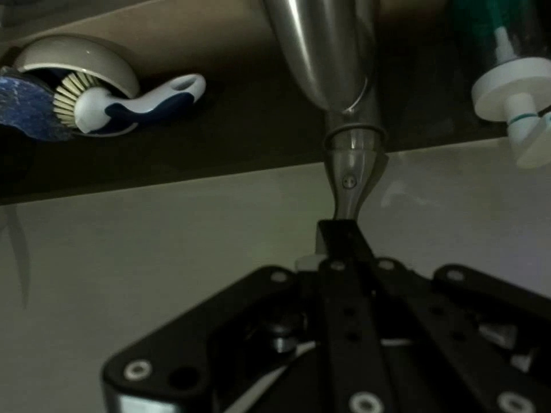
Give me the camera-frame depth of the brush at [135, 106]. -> 43.0 centimetres
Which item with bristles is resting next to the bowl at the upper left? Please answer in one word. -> Brush
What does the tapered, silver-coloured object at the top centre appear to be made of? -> It appears to be made of metal.
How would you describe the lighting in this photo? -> Dim and rather dark
